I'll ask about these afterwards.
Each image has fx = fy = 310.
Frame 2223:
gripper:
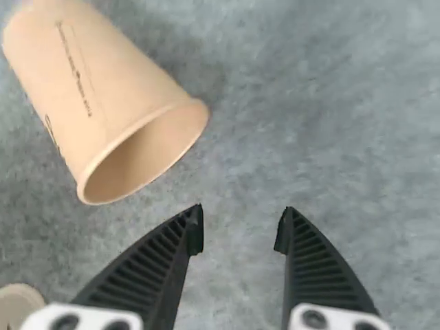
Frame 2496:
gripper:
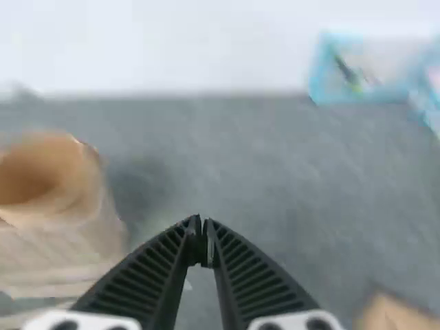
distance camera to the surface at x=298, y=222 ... 419 mm.
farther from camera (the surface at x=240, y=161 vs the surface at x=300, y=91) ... The surface at x=300, y=91.
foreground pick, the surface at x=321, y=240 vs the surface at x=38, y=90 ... The surface at x=321, y=240.
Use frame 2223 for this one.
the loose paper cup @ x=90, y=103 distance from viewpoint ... 126 mm.
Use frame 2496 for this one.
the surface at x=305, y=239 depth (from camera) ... 407 mm.
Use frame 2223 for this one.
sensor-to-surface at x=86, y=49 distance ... 136 mm.
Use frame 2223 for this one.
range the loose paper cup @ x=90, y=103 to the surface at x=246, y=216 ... 110 mm.
